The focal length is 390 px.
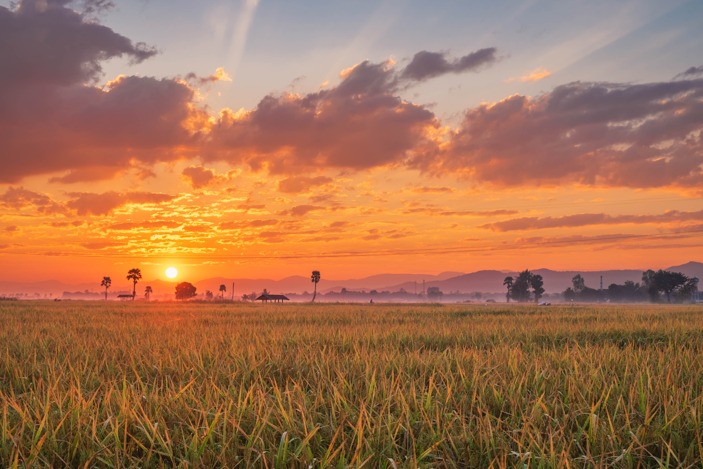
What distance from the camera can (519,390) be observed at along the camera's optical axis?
3.50 meters

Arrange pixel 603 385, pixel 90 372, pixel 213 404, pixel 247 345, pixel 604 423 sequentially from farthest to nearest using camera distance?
pixel 247 345 > pixel 90 372 > pixel 603 385 > pixel 213 404 > pixel 604 423

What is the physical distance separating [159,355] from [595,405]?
5.51m

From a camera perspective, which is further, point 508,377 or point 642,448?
point 508,377

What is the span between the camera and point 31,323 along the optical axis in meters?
12.9

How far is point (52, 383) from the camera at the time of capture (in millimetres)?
4562

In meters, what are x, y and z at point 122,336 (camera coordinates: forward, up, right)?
(8.70, -2.26, -5.05)

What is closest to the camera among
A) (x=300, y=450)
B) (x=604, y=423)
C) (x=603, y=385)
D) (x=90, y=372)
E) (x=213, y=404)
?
(x=300, y=450)

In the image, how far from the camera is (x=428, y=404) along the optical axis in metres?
3.16

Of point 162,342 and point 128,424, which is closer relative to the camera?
point 128,424

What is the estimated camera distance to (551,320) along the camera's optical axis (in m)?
14.2

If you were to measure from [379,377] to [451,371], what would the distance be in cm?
100

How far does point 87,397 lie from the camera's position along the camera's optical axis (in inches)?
154

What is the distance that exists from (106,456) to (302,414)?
4.05 ft

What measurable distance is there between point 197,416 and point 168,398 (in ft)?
1.59

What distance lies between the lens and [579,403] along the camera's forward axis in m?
3.42

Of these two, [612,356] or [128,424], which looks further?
[612,356]

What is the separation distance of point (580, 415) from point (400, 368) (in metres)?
1.72

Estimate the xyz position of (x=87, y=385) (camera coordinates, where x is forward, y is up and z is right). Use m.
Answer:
(4.54, -1.74, -3.05)

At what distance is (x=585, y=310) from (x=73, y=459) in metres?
31.9

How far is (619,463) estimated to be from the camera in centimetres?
252

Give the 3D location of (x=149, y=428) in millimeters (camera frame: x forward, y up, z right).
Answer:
(2701, -1327, -1383)

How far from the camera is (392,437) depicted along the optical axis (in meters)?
2.69
